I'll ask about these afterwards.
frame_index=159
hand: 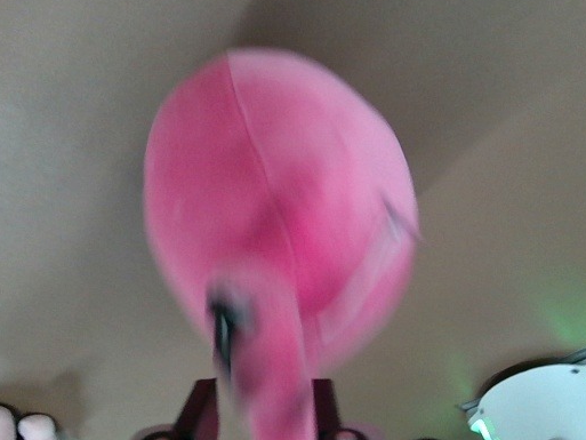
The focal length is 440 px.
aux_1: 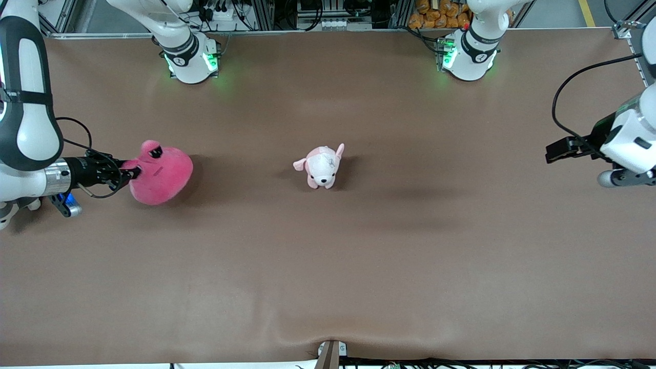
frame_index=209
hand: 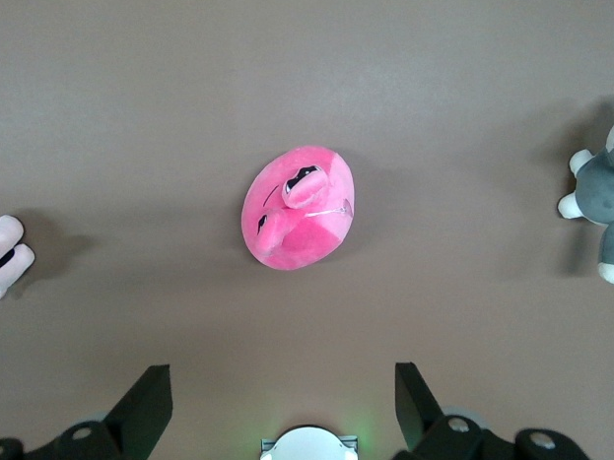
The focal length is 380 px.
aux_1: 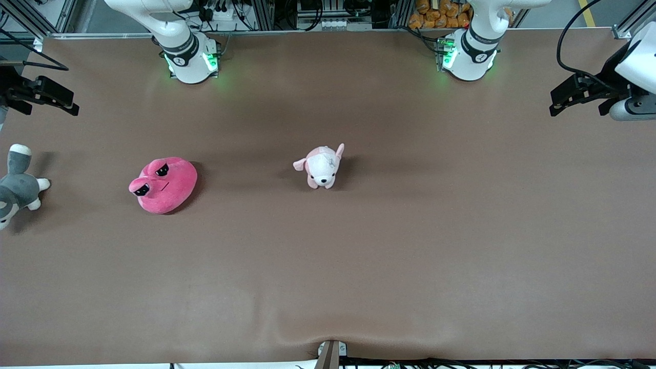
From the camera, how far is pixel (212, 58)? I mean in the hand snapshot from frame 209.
Around 577mm.
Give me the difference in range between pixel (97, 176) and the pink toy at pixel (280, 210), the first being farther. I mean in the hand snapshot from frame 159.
138mm more distance.
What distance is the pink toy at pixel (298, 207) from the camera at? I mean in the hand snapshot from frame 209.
I'd say 461mm.
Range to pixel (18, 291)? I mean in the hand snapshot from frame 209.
It's 664mm away.
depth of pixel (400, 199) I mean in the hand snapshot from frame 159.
Maybe 226mm.
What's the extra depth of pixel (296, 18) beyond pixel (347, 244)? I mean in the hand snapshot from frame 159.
Pixel (296, 18) is 63mm farther back.
